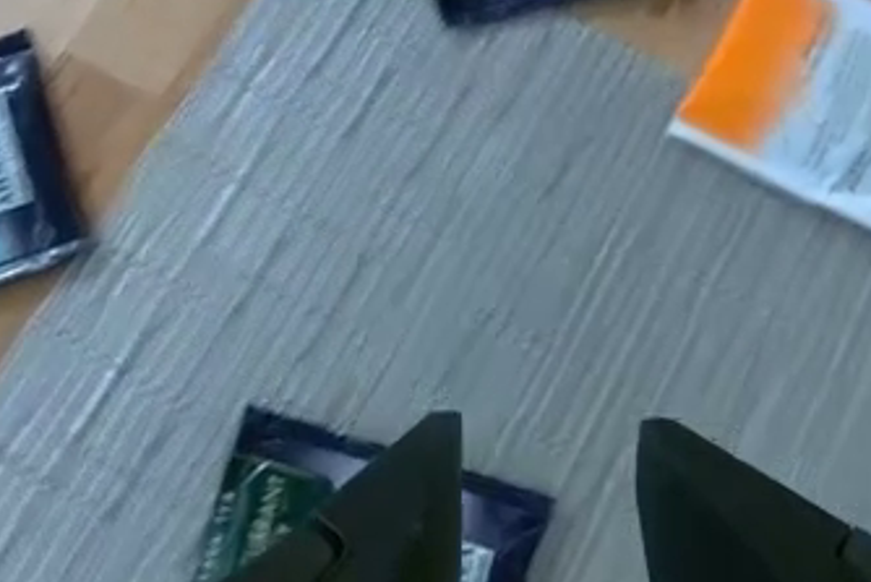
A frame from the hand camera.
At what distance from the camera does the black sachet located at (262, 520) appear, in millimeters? 197 millimetres
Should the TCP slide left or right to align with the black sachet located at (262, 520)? left
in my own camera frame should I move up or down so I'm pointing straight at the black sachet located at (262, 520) down
